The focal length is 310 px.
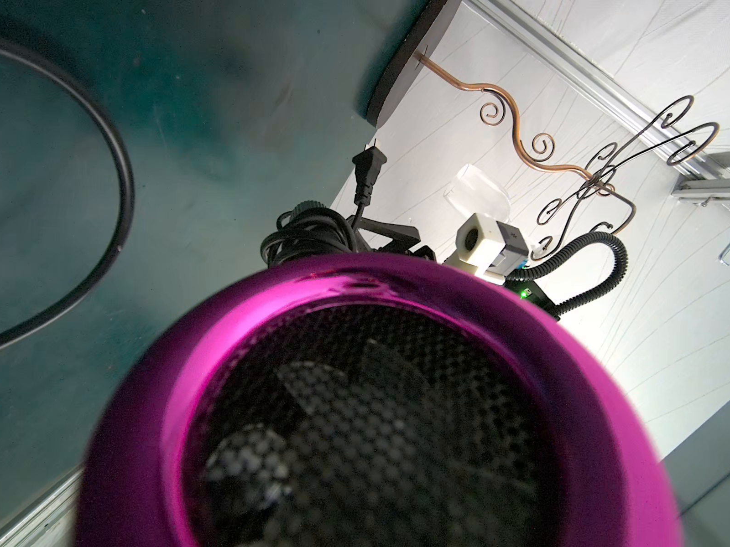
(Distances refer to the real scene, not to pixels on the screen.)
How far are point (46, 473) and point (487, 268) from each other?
37.1 centimetres

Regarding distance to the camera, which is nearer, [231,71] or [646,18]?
[231,71]

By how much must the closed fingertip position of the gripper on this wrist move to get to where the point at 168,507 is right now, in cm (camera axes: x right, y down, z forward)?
(-3.5, -0.8, -4.0)

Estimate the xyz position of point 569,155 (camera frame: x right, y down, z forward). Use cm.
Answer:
(41.4, -22.5, 61.9)

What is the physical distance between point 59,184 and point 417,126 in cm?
62.3

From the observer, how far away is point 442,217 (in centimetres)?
66.6

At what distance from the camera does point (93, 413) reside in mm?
242

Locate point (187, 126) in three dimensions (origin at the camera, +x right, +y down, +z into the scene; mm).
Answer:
(-86, -66, 145)

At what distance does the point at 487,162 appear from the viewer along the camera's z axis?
63.6 centimetres

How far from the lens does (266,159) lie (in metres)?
0.24

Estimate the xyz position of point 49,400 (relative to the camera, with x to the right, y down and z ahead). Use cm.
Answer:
(-18.7, 7.1, 18.2)

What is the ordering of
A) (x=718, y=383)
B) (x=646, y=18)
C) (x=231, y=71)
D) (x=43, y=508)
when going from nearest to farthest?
(x=231, y=71)
(x=43, y=508)
(x=646, y=18)
(x=718, y=383)

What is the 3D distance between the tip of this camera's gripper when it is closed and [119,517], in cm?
6.0

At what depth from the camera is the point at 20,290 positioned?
12.1 centimetres

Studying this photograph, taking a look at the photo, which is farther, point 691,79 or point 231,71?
point 691,79

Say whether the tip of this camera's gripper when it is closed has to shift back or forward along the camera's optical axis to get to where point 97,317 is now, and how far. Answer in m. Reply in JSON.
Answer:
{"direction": "forward", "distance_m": 0.079}

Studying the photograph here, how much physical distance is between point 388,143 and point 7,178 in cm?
61.8

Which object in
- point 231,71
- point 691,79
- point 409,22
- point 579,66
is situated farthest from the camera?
point 579,66

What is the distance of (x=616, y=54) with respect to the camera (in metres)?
0.51

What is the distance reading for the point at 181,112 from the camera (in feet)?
0.45

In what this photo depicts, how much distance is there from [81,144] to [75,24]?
0.122ft

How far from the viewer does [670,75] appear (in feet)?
1.56

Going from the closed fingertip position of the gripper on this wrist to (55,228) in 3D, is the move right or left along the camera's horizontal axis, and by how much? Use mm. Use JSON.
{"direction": "left", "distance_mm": 119}

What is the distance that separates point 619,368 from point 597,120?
0.50 metres

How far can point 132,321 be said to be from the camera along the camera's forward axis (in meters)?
0.21

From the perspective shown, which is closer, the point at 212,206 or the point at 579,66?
the point at 212,206

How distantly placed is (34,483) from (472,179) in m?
0.55
